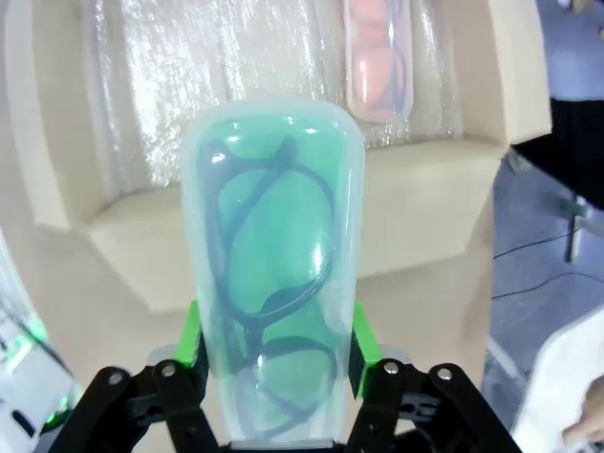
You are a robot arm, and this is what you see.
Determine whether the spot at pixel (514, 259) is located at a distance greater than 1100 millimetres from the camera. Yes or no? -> Yes
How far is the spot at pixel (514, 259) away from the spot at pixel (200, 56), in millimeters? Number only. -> 1689
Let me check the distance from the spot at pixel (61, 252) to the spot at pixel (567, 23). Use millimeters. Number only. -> 1997
